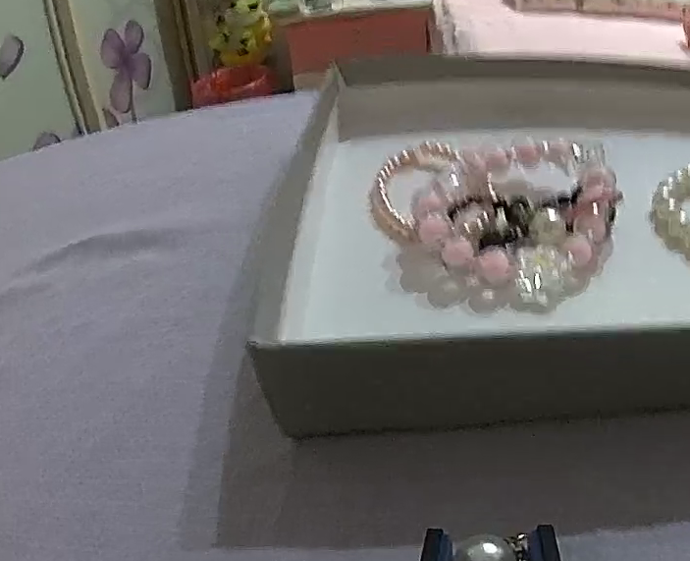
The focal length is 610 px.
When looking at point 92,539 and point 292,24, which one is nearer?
point 92,539

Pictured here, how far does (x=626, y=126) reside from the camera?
0.279 m

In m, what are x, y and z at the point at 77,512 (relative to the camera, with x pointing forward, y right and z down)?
(0.150, -0.078, 0.059)

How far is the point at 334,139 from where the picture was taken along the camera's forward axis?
0.284 m

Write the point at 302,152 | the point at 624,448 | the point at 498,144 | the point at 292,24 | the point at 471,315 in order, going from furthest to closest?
the point at 292,24 > the point at 498,144 > the point at 302,152 > the point at 471,315 > the point at 624,448

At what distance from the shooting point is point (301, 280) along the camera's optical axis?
198 mm

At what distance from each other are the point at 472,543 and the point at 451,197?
13.3 cm

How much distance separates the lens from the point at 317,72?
1858 millimetres

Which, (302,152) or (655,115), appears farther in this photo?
(655,115)

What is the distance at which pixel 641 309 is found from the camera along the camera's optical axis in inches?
6.90

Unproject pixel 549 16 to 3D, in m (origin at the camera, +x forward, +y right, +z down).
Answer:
(1.502, 0.512, -0.753)

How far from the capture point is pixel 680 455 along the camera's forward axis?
13.2 cm

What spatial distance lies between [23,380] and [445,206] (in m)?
0.164

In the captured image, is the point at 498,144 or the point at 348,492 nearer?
the point at 348,492

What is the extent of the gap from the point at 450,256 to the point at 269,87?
185.3 centimetres

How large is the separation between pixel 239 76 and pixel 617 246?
73.46 inches

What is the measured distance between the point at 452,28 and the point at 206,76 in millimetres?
988

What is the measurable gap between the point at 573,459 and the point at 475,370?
0.036 meters

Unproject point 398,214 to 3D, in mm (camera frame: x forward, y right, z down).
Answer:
(224, 19, -24)

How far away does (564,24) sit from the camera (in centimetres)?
144.4

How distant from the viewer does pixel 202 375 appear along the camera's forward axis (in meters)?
0.182

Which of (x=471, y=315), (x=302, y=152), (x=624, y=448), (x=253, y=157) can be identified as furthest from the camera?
(x=253, y=157)

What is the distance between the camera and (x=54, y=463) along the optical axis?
0.541ft
